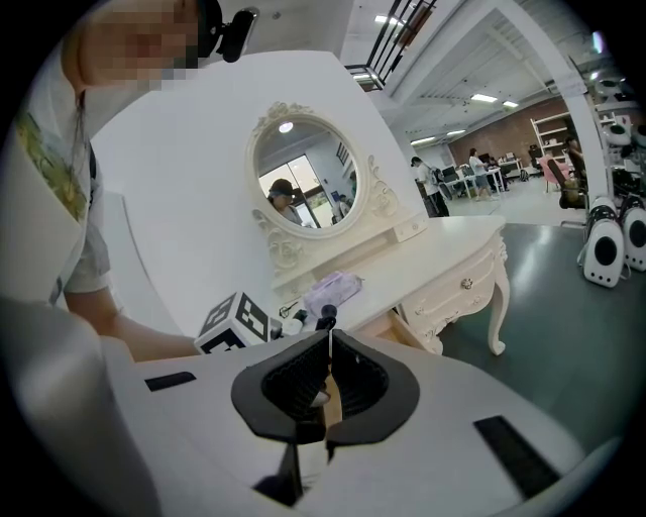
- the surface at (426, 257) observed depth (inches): 16.2
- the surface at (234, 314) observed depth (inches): 5.2
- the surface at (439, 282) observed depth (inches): 13.2
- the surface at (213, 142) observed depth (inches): 21.7
